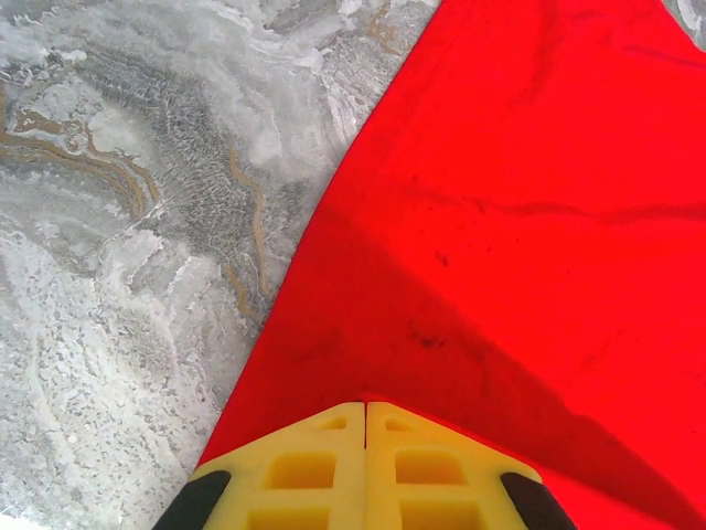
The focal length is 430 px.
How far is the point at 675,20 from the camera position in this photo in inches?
9.76

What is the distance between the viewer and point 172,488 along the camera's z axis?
0.505 feet

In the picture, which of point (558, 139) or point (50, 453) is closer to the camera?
point (50, 453)

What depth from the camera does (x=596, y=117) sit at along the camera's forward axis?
8.70 inches

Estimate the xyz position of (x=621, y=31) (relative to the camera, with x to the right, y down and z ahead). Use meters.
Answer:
(0.141, -0.125, 0.229)

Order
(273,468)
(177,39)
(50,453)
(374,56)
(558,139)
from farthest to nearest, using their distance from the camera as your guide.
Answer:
(558,139), (374,56), (177,39), (50,453), (273,468)

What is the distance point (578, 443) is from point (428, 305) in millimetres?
104

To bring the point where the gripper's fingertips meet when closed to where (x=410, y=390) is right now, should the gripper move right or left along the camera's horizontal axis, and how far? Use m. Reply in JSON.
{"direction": "right", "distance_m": 0.021}

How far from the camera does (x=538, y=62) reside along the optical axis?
0.213m

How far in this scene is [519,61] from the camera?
210mm

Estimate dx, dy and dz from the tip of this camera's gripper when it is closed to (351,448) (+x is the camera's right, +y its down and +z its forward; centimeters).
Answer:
(-0.2, -0.5, -2.2)

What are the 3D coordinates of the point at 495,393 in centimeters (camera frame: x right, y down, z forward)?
(6.2, 5.7, 19.4)

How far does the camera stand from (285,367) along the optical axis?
166 millimetres

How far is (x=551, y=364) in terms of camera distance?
0.202m

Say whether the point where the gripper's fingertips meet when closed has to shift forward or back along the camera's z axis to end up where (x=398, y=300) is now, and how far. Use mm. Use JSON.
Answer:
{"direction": "forward", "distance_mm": 89}

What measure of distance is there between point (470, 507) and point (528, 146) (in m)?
0.187

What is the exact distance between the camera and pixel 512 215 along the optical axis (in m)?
0.202

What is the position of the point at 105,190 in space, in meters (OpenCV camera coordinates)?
(-0.090, -0.027, 0.153)

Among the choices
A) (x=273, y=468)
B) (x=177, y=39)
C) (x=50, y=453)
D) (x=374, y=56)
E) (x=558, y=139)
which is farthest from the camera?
(x=558, y=139)

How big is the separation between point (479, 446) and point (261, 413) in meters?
0.111

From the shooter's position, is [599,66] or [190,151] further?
[599,66]

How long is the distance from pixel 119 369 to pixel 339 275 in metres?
0.086

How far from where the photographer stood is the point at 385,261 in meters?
0.180

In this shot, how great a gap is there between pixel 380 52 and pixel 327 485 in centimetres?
17.6

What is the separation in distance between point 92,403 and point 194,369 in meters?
0.035

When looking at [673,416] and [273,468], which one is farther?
[673,416]

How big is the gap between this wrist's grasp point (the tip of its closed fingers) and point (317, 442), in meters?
0.022
